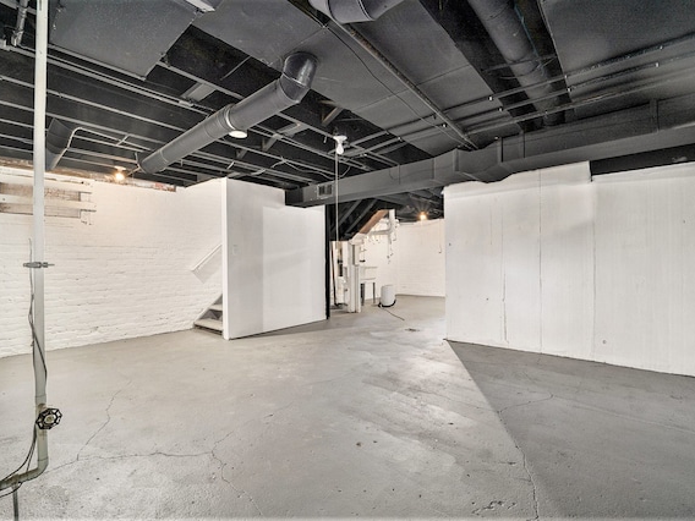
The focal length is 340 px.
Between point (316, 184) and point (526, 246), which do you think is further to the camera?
point (316, 184)

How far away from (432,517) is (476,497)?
267 mm

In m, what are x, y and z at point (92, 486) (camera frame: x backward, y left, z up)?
(-1.59, 1.25, -1.11)

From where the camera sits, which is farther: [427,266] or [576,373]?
[427,266]

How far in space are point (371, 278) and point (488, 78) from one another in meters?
6.40

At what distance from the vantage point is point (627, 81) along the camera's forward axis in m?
2.40

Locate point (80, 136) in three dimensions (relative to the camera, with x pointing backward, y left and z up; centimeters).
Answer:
(-333, 276, 128)

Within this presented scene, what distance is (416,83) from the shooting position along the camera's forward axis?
7.59 ft

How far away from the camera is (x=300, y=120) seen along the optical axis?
9.49ft

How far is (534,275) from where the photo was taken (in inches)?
161

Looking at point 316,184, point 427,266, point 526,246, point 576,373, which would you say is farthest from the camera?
point 427,266

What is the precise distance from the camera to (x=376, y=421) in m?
2.29

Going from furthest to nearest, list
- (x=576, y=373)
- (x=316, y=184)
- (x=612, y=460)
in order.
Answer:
(x=316, y=184)
(x=576, y=373)
(x=612, y=460)

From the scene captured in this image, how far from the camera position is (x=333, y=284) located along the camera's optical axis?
7.73m

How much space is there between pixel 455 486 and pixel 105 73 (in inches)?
127

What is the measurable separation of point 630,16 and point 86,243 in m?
5.62

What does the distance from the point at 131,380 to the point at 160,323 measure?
2.19 m

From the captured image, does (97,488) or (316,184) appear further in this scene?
(316,184)

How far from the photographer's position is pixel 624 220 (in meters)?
3.59

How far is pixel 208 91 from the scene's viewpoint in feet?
8.61

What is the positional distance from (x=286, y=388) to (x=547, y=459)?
188 centimetres

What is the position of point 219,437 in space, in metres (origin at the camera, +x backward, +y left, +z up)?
(-2.05, 0.80, -1.10)

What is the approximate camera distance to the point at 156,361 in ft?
11.8
